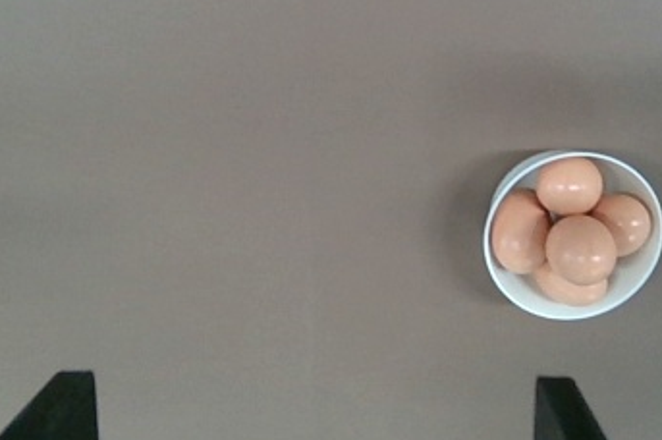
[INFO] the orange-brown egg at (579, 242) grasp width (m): 0.042
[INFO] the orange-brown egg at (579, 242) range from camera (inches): 18.0
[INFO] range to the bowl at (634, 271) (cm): 49.9
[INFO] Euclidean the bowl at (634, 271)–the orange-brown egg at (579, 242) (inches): 2.7
